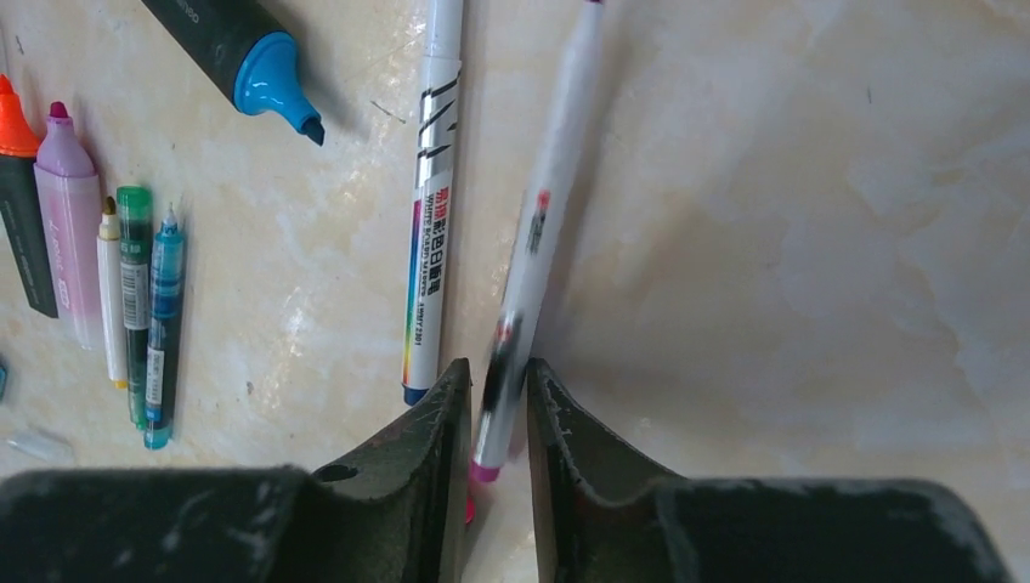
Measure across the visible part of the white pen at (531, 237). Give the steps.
True size ≈ 1.1 cm
Edges: (516, 234), (556, 244)
Apparent size = sqrt((556 - 516)^2 + (244 - 234)^2) = 41 px
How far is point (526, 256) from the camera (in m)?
0.134
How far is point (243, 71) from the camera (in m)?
0.140
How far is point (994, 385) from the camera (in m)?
0.108
